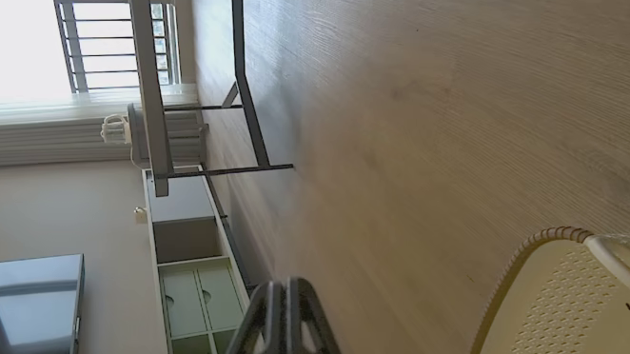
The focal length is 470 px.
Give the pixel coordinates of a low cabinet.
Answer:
(195,293)

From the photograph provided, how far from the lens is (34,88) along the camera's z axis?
11.225 ft

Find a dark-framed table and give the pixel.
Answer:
[195,55]

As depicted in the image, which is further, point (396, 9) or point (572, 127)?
point (396, 9)

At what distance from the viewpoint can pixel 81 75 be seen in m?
3.49

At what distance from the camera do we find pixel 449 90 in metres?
0.84

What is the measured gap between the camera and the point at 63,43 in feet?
10.95

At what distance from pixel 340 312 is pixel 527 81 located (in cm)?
95.3

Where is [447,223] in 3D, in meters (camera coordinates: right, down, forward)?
(0.236, 0.084, 0.860)

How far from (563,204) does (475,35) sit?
30.6 centimetres

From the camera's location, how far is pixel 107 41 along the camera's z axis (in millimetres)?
3444

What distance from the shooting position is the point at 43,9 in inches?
126.42

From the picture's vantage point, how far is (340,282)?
1.41m

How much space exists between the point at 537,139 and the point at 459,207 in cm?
20.8

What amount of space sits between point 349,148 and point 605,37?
788mm

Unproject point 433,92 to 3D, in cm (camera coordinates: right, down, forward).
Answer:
(21.4, -15.2, 89.4)

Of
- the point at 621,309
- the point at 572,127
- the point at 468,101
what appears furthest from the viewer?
the point at 468,101

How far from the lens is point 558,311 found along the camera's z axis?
1.436 feet

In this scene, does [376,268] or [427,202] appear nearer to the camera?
[427,202]
